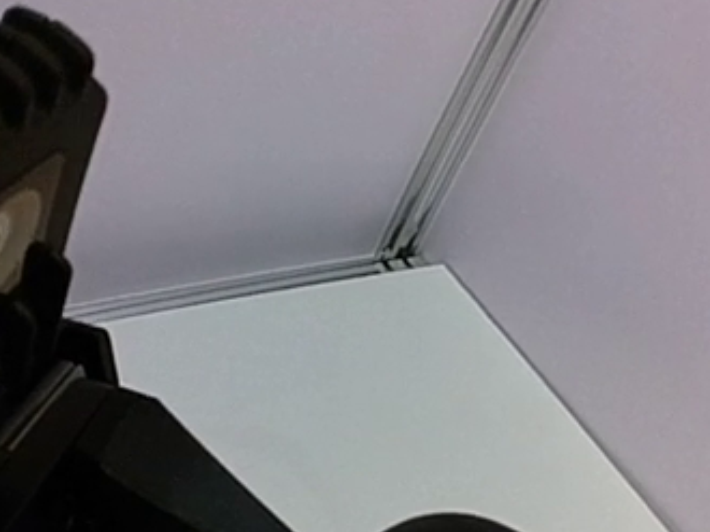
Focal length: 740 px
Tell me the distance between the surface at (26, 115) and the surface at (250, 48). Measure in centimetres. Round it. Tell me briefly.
Roughly 54 cm in a straight line.
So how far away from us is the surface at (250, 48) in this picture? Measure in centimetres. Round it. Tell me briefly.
About 58 cm from the camera.
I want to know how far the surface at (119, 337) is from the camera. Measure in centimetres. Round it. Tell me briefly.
59 cm from the camera.
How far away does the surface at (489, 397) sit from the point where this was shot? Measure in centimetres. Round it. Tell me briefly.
About 69 cm from the camera.
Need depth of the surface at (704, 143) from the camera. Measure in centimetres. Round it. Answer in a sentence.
It's roughly 57 cm from the lens.
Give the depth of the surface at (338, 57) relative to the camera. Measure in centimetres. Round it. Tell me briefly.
Around 64 cm.
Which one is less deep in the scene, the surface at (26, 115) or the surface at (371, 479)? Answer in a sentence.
The closer one is the surface at (26, 115).
